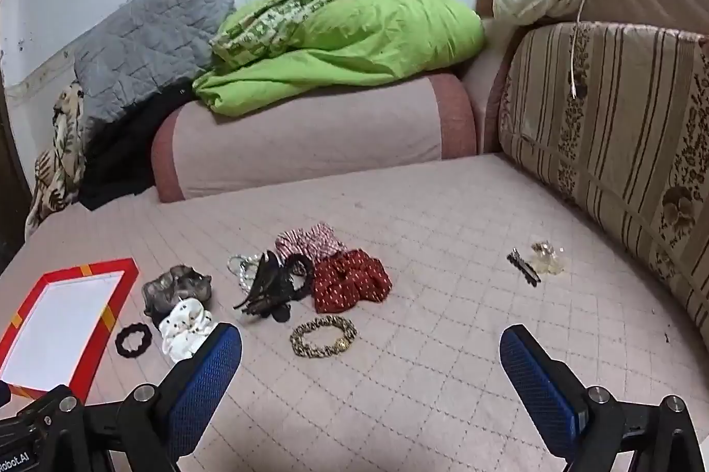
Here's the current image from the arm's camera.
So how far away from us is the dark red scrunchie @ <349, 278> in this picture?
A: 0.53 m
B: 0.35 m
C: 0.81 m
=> B: 0.35 m
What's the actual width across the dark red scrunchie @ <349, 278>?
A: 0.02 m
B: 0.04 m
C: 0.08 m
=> C: 0.08 m
